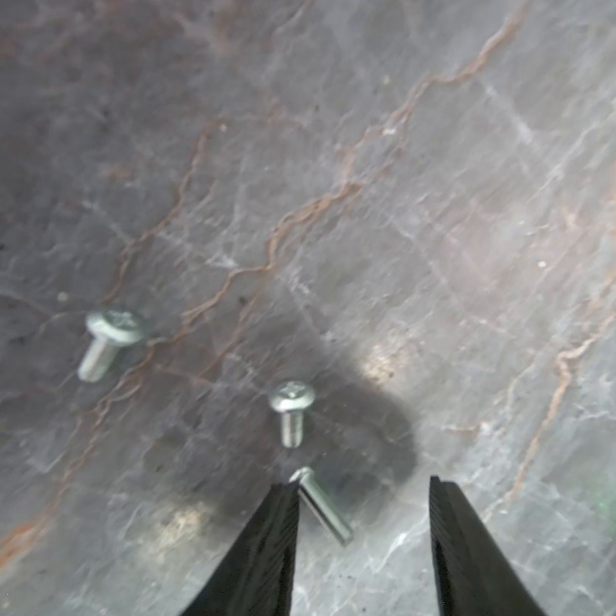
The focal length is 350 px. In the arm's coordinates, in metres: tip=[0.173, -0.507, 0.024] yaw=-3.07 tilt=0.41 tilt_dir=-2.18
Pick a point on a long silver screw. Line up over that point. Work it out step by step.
Long silver screw: at (323, 506)
Going straight down, the gripper lands at: (349, 484)
Error right in the picture ≈ -0.007 m
Error up in the picture ≈ -0.005 m
Picture right, in the arm's axes = (cos(yaw), sin(yaw)) = (cos(-3.07), sin(-3.07)) = (-0.997, -0.072)
Picture up, in the arm's axes = (-sin(yaw), cos(yaw)) = (0.072, -0.997)
Move = error right * picture right + error up * picture up = -0.007 * (-0.997, -0.072) + (-0.005) * (0.072, -0.997) = (0.007, 0.005) m
Goal = tip + move = (0.173, -0.507) + (0.007, 0.005) = (0.180, -0.502) m
Length of the move = sqrt(0.007^2 + 0.005^2) = 0.009 m
Lined up to begin with (within 0.02 m)? 0.009 < 0.02, so yes
